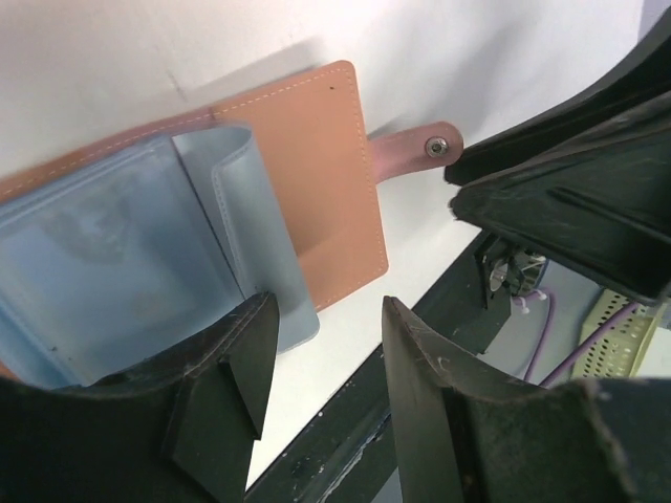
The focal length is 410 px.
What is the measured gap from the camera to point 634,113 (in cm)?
13.9

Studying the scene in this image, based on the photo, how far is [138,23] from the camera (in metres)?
0.124

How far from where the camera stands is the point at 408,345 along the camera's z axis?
0.094 m

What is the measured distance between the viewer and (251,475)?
0.724 ft

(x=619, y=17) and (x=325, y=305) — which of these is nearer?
(x=325, y=305)

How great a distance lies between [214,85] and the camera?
0.475 feet

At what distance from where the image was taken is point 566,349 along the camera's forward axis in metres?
0.646

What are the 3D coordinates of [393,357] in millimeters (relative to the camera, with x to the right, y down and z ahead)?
(14, 27, 110)

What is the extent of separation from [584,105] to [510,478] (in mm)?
181

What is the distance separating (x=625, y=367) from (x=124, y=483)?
0.768 m

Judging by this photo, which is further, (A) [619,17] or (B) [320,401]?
(A) [619,17]

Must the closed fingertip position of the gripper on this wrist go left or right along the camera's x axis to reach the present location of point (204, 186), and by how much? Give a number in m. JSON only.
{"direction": "left", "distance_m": 0.040}

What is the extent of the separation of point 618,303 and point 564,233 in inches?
25.27

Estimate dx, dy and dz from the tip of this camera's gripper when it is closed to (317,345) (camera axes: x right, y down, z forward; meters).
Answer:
(-0.008, 0.034, 0.078)

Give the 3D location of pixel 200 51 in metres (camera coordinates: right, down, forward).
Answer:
(-0.047, -0.069, 0.138)

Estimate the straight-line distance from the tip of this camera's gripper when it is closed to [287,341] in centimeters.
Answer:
3.0

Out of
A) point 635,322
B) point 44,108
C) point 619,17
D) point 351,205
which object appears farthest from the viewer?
point 635,322

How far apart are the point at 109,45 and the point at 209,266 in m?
0.075

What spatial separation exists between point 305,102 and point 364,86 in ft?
0.185

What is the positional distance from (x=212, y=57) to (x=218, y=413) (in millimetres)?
119

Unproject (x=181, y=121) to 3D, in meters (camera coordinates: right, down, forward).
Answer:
(-0.054, -0.046, 0.140)

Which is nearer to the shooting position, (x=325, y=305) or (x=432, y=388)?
(x=432, y=388)

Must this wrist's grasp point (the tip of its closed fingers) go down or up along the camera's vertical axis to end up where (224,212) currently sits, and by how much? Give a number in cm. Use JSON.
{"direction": "up", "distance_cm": 3.0}

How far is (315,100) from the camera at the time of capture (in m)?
0.151

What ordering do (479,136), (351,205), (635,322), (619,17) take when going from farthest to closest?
(635,322), (619,17), (479,136), (351,205)

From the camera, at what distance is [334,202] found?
0.572 ft

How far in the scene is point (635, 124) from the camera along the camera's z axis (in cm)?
13.5
